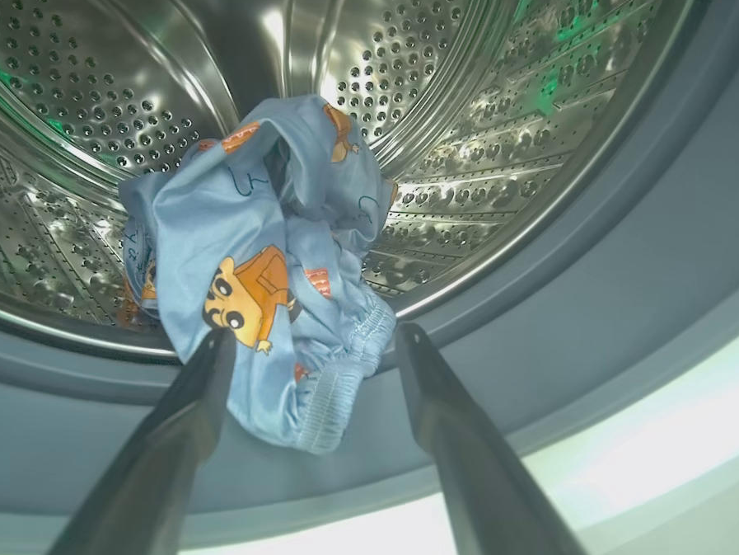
(1) Please determine whether the point at (203, 288) is closer to the camera than the point at (729, 214). Reply YES or NO.
Solution: NO
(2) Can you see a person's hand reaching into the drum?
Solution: No, no hand is visible.
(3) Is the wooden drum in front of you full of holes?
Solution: The drum is metal, not wooden.
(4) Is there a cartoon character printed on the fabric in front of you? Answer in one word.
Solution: Yes
(5) 300mm: is the grey gasket near (623, 290) farther than that from the camera? Reply YES or NO.
Solution: NO
